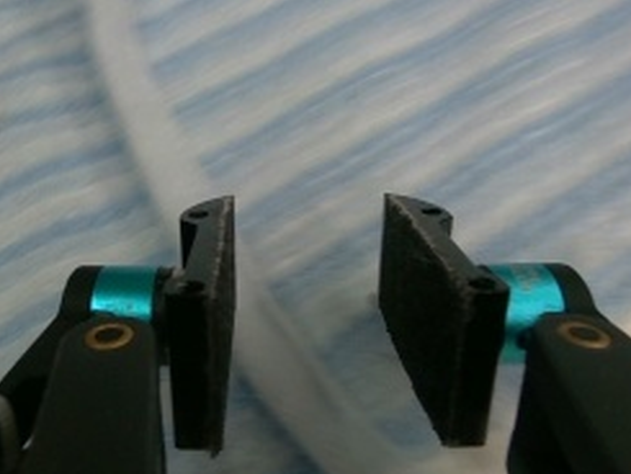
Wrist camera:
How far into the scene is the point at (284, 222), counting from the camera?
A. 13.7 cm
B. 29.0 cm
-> A
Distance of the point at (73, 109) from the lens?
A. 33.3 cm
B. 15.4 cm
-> B
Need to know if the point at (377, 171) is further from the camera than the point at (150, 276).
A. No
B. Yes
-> B
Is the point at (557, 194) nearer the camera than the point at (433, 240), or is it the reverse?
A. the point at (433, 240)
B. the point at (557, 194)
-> A
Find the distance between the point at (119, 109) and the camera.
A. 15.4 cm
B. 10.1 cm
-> A
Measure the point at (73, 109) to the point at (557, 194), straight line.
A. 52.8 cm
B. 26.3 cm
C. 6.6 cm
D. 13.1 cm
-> D
